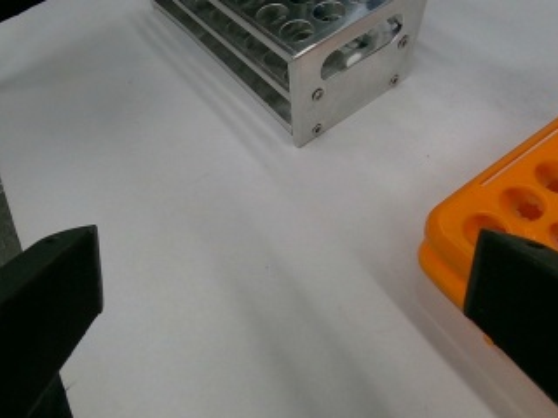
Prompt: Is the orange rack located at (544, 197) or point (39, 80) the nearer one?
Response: Between the orange rack located at (544, 197) and point (39, 80), the one closer to the camera is the orange rack located at (544, 197).

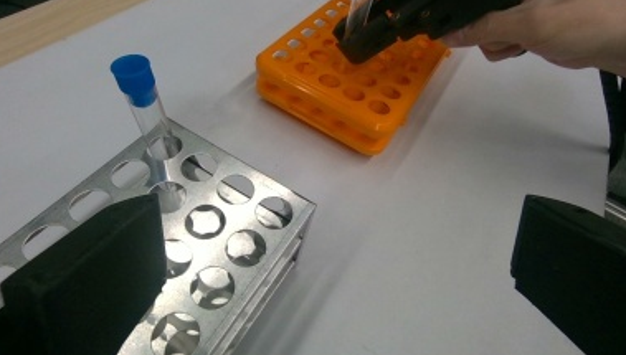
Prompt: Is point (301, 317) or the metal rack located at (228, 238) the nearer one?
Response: Between point (301, 317) and the metal rack located at (228, 238), the one closer to the camera is the metal rack located at (228, 238).

